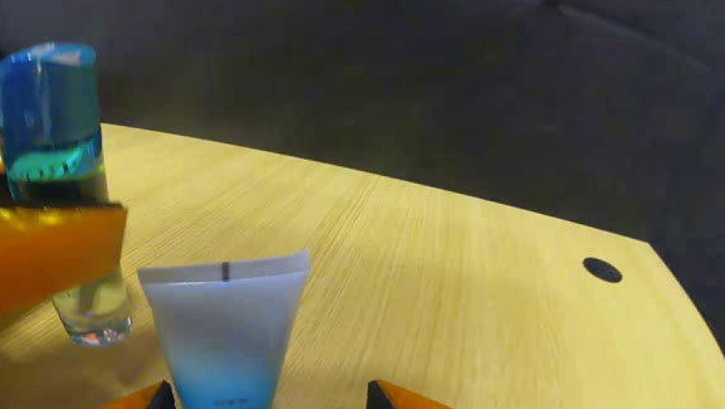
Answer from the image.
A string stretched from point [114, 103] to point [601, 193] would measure 30.6 in.
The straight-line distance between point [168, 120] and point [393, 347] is 21.3 in.
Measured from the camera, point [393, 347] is 10.0 in away.
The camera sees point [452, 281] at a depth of 13.5 in.
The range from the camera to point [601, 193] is 18.8 in.
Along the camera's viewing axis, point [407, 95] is 19.1 in out.
